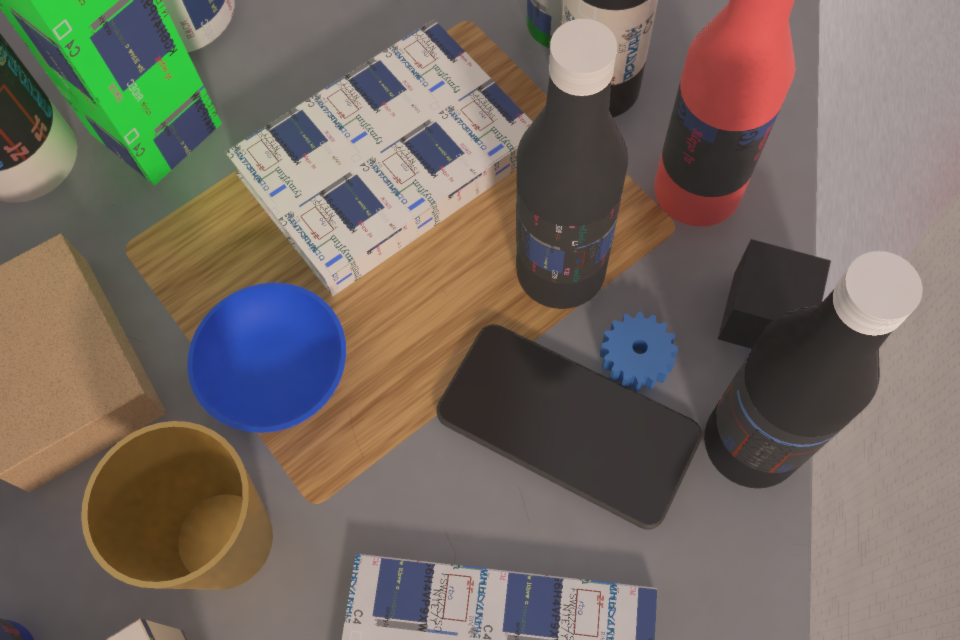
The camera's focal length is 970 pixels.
How far back is the cup located at (175,511) relative to the bottle located at (810,374), as seen by the camera? Use a full sentence. -> Compared with the bottle located at (810,374), the cup located at (175,511) is farther from the lens by 134 millimetres.
From where the camera stands, is the spot at pixel (417,349) or the spot at pixel (110,473) closer? Use a full sentence. -> Between the spot at pixel (417,349) and the spot at pixel (110,473), the one more in the foreground is the spot at pixel (110,473).
I want to know how far the spot at pixel (731,90) is from the camera. Use a full sentence. -> The range from the camera to the spot at pixel (731,90) is 526 millimetres.
How far back from the lens is the spot at pixel (819,454)? Use a full sentence. -> As far as I can tell, the spot at pixel (819,454) is 1379 millimetres from the camera.
what depth is the block located at (770,290) at
Use a full sentence. -> The camera depth at the block located at (770,290) is 586 millimetres.
The phone located at (570,425) is how far from the camera? Use a full sentence. -> The camera is separated from the phone located at (570,425) by 600 millimetres.
How far is the spot at pixel (321,145) from me, looking through this camera? Use a full sentence. -> In this image, the depth of the spot at pixel (321,145) is roughly 661 millimetres.
